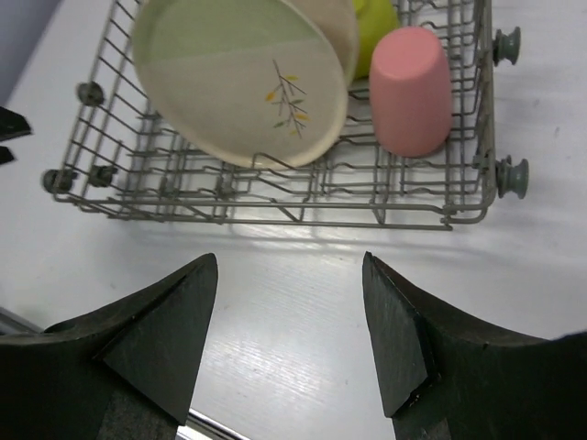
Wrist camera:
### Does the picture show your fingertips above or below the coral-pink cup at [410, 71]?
Below

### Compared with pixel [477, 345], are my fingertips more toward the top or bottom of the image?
Top

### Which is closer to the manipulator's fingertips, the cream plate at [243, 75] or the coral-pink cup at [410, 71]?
The coral-pink cup

